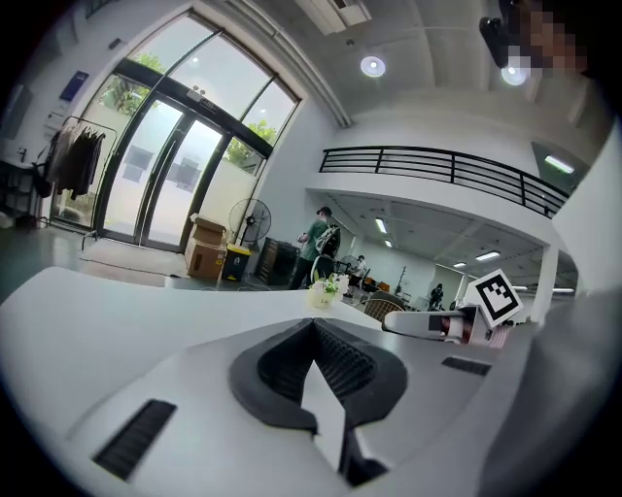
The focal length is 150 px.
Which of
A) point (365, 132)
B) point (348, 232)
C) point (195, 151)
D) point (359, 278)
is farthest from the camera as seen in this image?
point (348, 232)

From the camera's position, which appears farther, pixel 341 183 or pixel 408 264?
pixel 408 264

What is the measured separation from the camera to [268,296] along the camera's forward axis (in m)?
0.581

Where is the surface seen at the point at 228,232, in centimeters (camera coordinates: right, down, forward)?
(-162.9, -31.3, 269.4)

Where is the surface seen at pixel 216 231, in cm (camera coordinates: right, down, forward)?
(-153.8, -27.1, 214.3)

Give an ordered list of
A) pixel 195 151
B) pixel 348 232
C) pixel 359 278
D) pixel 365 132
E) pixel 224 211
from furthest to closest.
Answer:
pixel 348 232 > pixel 359 278 > pixel 365 132 > pixel 224 211 > pixel 195 151

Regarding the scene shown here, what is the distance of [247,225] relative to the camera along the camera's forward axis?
2.441 metres

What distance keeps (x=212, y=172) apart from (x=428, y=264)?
7.341 m

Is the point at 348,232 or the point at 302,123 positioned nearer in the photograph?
the point at 302,123

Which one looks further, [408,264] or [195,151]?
[408,264]

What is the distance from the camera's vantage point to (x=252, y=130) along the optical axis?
236.6 cm

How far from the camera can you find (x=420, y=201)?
80.91 inches

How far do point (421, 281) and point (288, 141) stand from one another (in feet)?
21.395

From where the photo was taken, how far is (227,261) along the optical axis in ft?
6.700

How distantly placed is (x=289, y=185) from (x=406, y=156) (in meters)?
2.591

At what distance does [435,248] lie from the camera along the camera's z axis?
415.1 centimetres

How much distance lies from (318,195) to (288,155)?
4.432ft

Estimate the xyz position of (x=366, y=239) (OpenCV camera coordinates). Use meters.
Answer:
(2.427, -0.386, 6.131)

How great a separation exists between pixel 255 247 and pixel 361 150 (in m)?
3.245

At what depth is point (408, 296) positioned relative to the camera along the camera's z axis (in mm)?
5195

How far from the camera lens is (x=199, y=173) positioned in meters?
1.984

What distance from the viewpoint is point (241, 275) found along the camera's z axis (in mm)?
2242

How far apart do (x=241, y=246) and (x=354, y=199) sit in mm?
2995
